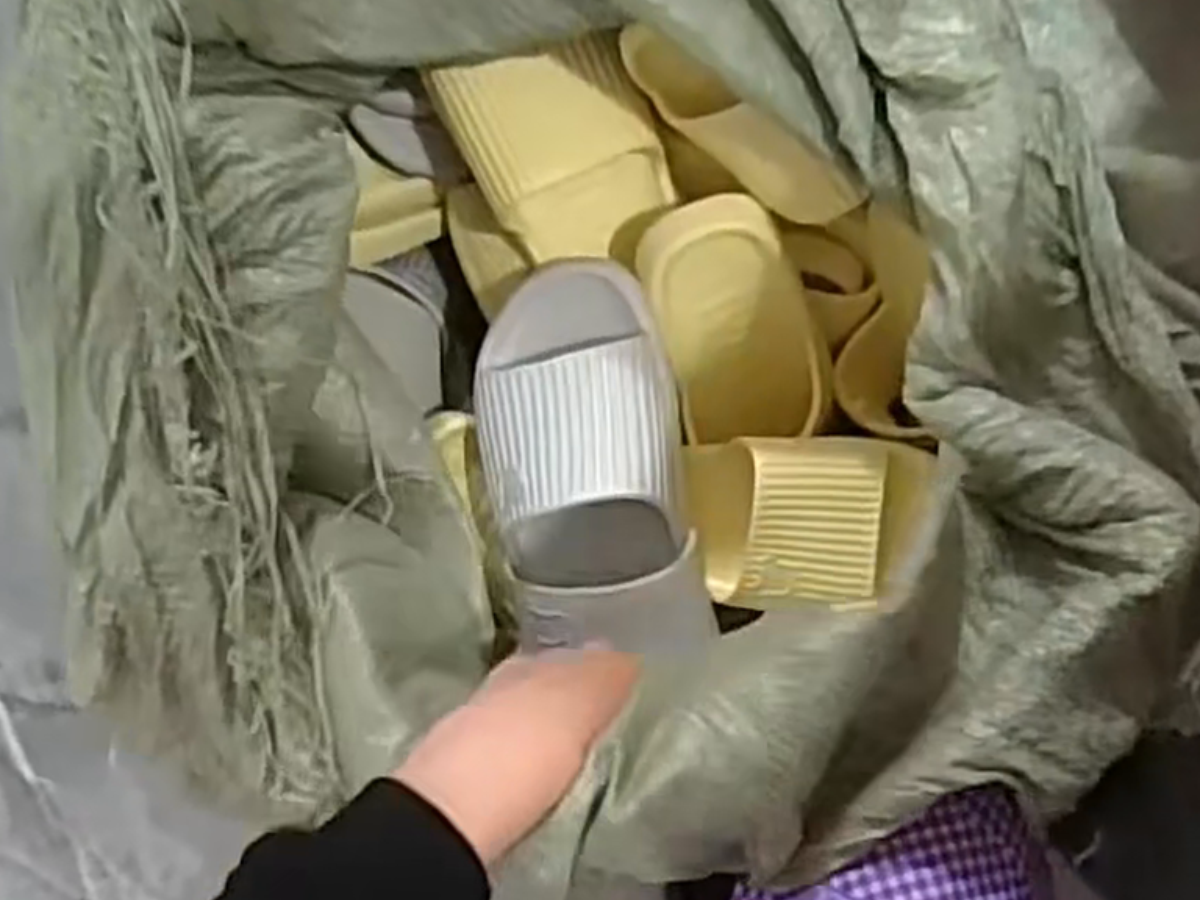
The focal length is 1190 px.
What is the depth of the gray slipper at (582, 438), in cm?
64.2
